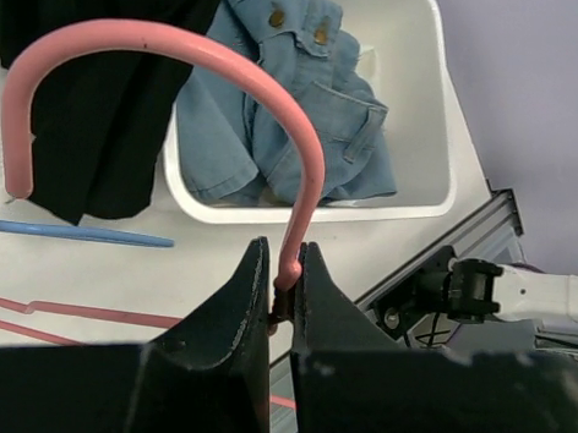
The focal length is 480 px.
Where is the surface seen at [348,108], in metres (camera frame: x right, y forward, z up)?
(0.053, 0.426, 0.097)

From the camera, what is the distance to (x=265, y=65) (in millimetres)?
454

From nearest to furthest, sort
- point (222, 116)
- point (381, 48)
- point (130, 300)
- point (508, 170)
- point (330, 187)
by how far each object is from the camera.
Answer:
point (222, 116), point (330, 187), point (130, 300), point (381, 48), point (508, 170)

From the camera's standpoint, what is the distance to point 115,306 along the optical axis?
0.493 metres

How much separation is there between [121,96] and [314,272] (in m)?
0.221

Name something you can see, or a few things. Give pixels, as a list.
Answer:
- pink hanger (164, 43)

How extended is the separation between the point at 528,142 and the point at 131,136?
2.420ft

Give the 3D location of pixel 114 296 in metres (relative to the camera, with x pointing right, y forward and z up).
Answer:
(-0.175, 0.493, -0.080)

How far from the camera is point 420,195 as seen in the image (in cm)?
57.1

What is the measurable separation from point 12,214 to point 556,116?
78.3 cm

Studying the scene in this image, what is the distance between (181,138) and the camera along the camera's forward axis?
396 millimetres

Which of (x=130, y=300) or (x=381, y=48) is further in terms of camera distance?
(x=381, y=48)

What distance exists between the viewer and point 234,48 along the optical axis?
47.6 cm

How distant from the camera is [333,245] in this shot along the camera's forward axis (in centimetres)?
65.8

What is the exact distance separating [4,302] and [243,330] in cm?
43.8

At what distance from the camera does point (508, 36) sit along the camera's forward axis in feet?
2.524

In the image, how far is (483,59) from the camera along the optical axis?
81.9cm

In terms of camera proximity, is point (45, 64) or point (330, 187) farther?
point (330, 187)
